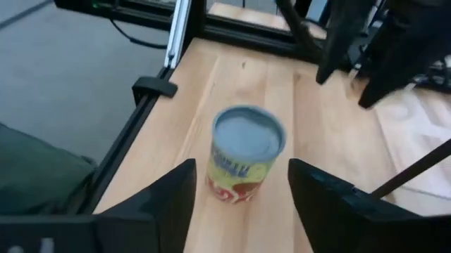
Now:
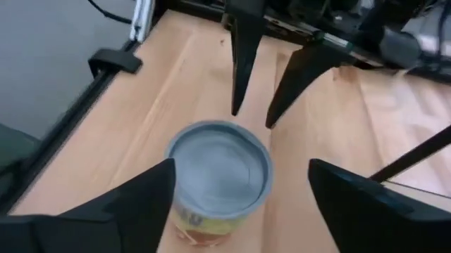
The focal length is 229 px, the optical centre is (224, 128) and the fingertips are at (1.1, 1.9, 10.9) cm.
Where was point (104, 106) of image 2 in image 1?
[150, 128]
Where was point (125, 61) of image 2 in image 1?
[163, 87]
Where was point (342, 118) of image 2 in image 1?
[355, 129]
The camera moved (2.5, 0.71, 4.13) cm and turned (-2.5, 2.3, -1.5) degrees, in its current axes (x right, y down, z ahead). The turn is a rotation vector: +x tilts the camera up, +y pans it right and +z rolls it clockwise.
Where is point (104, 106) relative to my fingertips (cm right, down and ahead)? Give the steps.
Match in image 1: (150, 128)
Lens distortion: small
Without the rotation = (150, 128) rotated by (2.5, -2.3, 1.5) degrees = (140, 116)
Disparity in x = 140 - 104 = 36 px
Pixels from centre = 140 - 224 = -84 px
Depth = (focal length * move right - pixels from centre * move ahead) / disparity = (229 * 2.5 - (-84) * 4.13) / 36 = (572.5 - (-346.92)) / 36 = 919.42 / 36 = 25.5 cm
Right of the camera = (x - centre x) * depth / focal length = (104 - 224) * 25.5 / 229 = -13.4 cm
Down from the camera = (y - centre y) * depth / focal length = (106 - 128) * 25.5 / 229 = -2.4 cm
Offset = (right, down, depth) - fingertips = (-13.4, -2.4, 25.5) - (1.1, 1.9, 10.9) = (-14.5, -4.3, 14.6) cm
Between the fingers? no
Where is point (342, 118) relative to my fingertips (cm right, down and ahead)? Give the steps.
Match in image 1: (355, 129)
Lens distortion: small
Without the rotation = (355, 129) rotated by (2.5, -2.3, 1.5) degrees = (343, 122)
Disparity in y = 122 - 118 = 4 px, too small to triangulate
Depth ≈ 30.1 cm
Right of the camera = (x - centre x) * depth / focal length = (342 - 224) * 30.1 / 229 = 15.5 cm
Down from the camera = (y - centre y) * depth / focal length = (118 - 128) * 30.1 / 229 = -1.3 cm
Offset = (right, down, depth) - fingertips = (15.5, -1.3, 30.1) - (1.1, 1.9, 10.9) = (14.4, -3.2, 19.2) cm
Between the fingers? no
